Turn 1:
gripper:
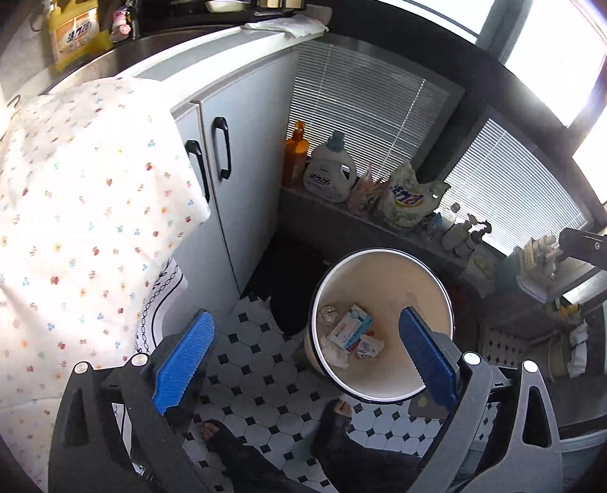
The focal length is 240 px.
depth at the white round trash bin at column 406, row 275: 39.0cm
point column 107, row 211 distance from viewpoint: 14.3cm
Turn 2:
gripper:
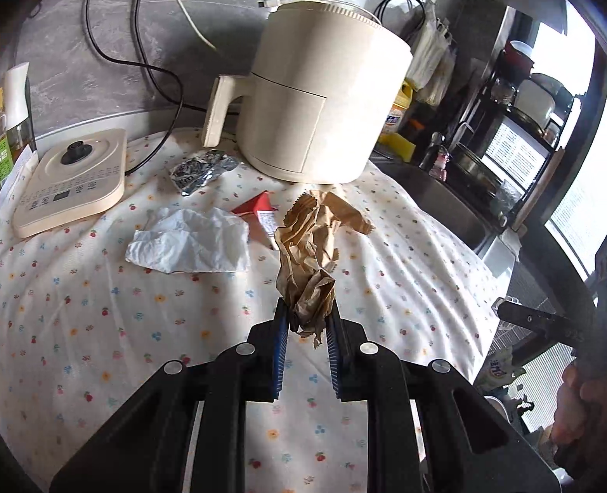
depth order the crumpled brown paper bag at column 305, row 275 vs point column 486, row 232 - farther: point column 486, row 232
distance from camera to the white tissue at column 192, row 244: 20.8cm
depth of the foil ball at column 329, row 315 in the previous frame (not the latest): 53.1cm
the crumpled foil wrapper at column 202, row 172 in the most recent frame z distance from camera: 24.9cm
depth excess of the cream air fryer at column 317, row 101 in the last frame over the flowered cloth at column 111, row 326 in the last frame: 11.0cm
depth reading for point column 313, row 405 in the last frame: 14.5cm
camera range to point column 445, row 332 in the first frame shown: 32.6cm
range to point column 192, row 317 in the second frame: 16.6cm
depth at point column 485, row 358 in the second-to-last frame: 96.6cm
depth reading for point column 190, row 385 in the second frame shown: 6.1cm
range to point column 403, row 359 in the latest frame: 18.9cm
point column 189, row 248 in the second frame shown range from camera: 20.5cm
